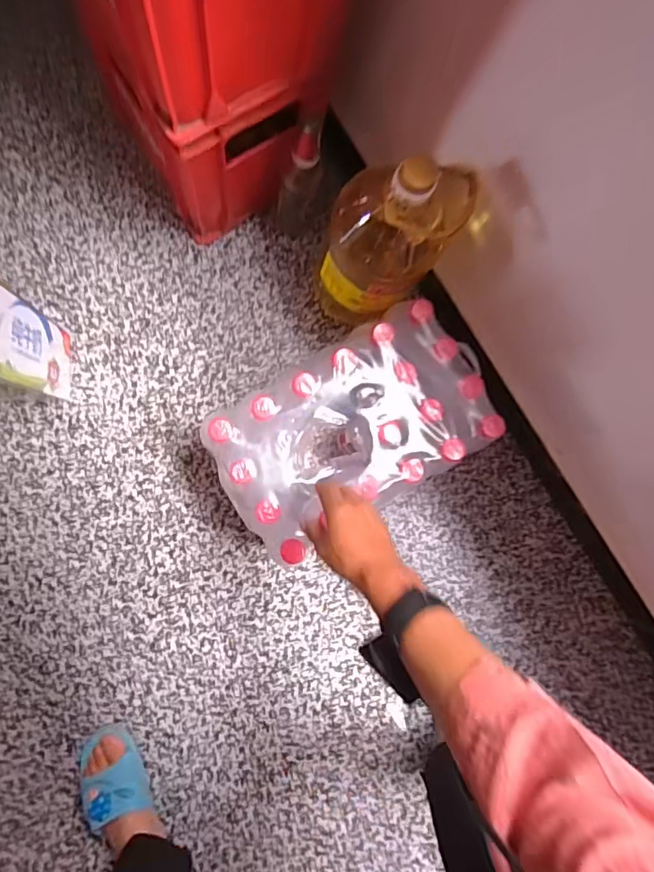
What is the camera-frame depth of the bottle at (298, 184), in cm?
78.6
